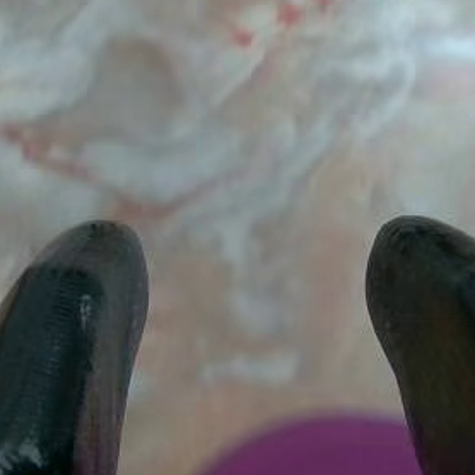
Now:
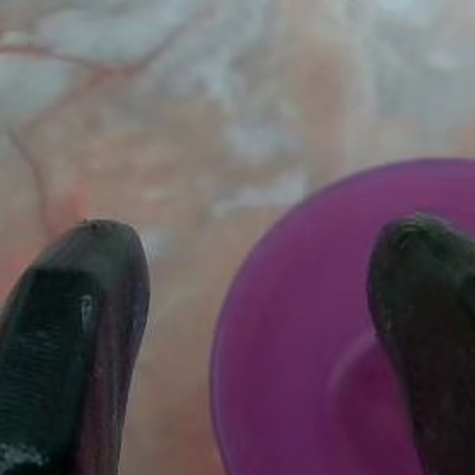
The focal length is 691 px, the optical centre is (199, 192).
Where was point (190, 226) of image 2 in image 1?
[176, 380]
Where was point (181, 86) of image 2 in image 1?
[200, 238]
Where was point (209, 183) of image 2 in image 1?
[204, 342]
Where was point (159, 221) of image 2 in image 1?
[149, 368]
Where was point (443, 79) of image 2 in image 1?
hidden
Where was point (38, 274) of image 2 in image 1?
on the gripper
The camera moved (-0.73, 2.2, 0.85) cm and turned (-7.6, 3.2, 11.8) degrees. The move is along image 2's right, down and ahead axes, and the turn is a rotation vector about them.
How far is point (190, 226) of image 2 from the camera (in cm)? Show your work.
Match in image 1: (176, 380)
Lens distortion: small
With the camera's turn undone = (176, 380) rotated by (7.6, -3.2, -11.8) degrees = (167, 290)
Disparity in y = 290 - 226 = 64 px
Pixels from centre = 290 - 192 = 98 px
Depth = (focal length * move down - pixels from centre * move ahead) / disparity = (691 * 2.2 - 98 * 0.85) / 64 = (1520.2 - 83.3) / 64 = 1436.9 / 64 = 22.5 cm
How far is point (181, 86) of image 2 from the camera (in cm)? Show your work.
Match in image 1: (200, 238)
Lens distortion: small
With the camera's turn undone = (200, 238) rotated by (7.6, -3.2, -11.8) degrees = (162, 150)
Disparity in y = 150 - 86 = 64 px
Pixels from centre = 150 - 192 = -42 px
Depth = (focal length * move down - pixels from centre * move ahead) / disparity = (691 * 2.2 - (-42) * 0.85) / 64 = (1520.2 - (-35.7)) / 64 = 1555.9 / 64 = 24.3 cm
